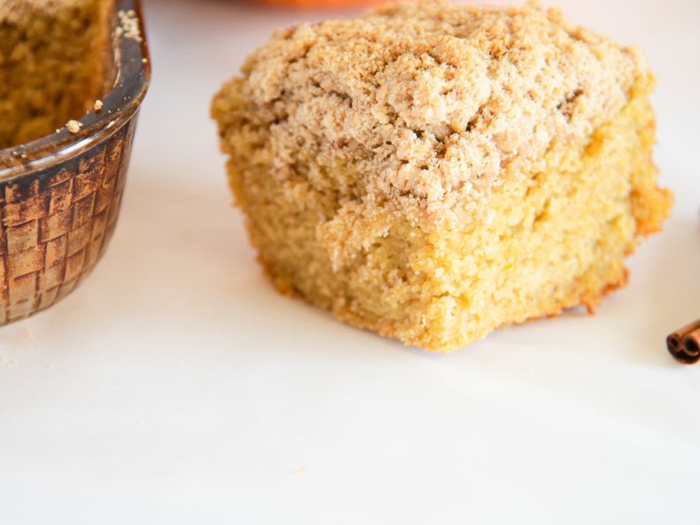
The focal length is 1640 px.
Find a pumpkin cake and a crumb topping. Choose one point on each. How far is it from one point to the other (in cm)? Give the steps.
Pumpkin cake: pixel (444, 165), depth ≈ 31.2 cm
Crumb topping: pixel (425, 96), depth ≈ 31.2 cm
Offset across the image ≈ 1.4 cm
Depth offset = 31.2 − 31.2 = 0.0 cm
Distance = √(offset across the image² + depth offset²) = √(1.4² + 0.0²) = 1.4 cm
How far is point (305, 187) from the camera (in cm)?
33.5
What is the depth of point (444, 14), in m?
0.342
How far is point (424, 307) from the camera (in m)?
0.327
